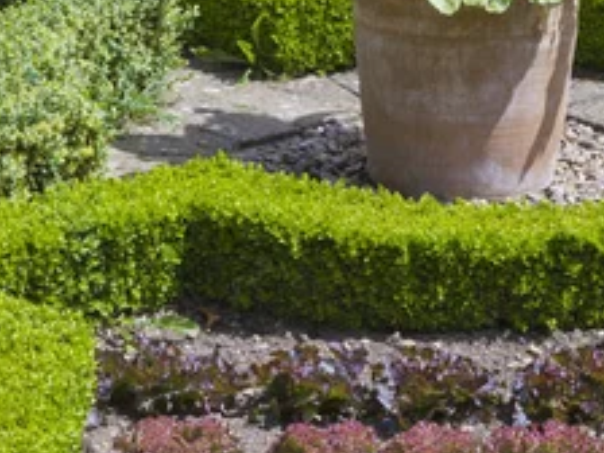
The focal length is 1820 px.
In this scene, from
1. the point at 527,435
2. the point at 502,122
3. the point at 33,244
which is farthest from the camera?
the point at 502,122

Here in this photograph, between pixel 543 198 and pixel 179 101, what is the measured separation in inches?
84.1

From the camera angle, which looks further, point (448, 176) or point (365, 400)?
point (448, 176)

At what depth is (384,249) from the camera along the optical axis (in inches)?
238

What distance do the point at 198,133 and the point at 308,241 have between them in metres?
2.21

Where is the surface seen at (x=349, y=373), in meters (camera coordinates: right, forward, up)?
(0.14, 5.53, -0.45)

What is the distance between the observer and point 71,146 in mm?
7218

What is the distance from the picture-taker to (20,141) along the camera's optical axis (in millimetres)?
6933

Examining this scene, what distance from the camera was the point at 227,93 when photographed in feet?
28.8

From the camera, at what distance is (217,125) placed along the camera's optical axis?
8.30 m

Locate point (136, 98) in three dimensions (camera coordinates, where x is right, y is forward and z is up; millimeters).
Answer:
(-759, 8375, 588)

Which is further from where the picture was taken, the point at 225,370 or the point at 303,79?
the point at 303,79

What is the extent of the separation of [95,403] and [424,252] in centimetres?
122

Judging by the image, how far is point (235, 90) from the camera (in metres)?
8.83

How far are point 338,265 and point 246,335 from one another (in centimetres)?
40

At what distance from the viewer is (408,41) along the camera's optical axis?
6986 mm

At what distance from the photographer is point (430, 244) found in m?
6.01

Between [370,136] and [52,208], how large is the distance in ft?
5.44

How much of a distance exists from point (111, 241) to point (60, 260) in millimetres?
191

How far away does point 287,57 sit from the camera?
8966 mm

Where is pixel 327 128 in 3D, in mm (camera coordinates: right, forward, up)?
(116, 8191, 444)

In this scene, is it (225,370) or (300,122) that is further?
(300,122)

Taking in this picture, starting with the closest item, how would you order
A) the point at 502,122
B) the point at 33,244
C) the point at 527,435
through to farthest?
the point at 527,435, the point at 33,244, the point at 502,122
